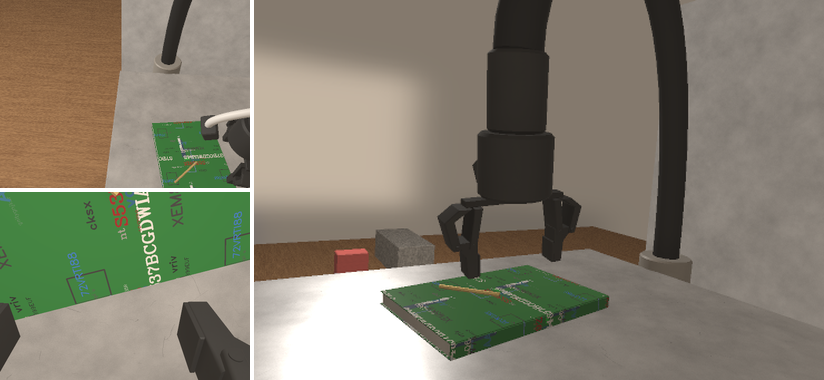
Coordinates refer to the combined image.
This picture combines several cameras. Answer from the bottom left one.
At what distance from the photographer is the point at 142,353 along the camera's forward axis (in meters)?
0.202

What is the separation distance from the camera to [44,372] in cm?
19.5

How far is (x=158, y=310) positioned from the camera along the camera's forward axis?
0.181 meters

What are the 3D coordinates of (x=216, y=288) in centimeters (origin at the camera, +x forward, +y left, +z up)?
(17.9, -8.3, -0.2)

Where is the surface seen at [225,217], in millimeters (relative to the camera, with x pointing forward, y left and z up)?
(136, -70, 48)

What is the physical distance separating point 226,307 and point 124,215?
0.135 metres

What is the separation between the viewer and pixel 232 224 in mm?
139

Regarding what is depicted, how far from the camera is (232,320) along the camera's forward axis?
19.8 cm

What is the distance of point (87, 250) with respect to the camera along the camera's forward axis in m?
0.134

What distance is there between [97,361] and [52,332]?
2.12 inches

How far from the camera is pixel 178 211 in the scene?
0.427ft

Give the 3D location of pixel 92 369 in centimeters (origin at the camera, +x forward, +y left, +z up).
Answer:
(20.2, 3.3, -8.4)

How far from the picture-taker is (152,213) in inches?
5.06

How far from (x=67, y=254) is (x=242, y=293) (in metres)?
0.160

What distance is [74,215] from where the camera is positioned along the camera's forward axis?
0.123 metres
